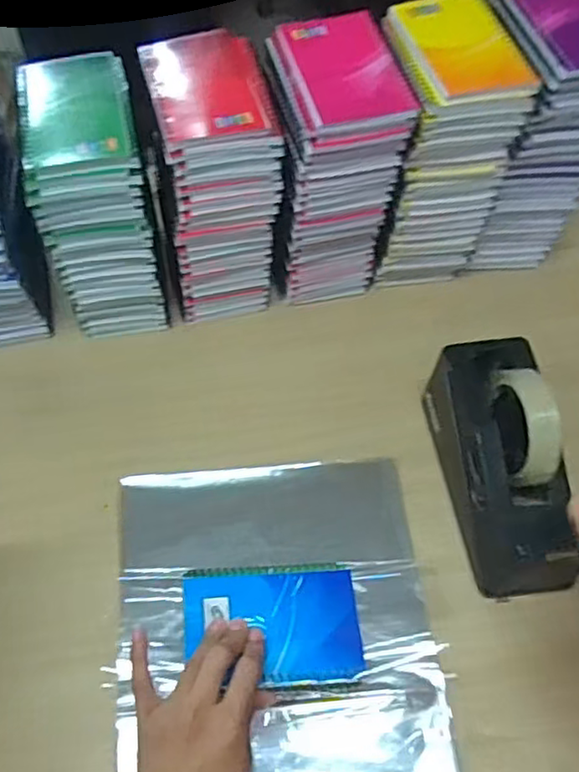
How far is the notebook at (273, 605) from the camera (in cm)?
48.9
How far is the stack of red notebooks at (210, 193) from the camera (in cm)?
63.6
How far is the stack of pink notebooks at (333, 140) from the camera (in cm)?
61.8
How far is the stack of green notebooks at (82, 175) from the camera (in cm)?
62.7
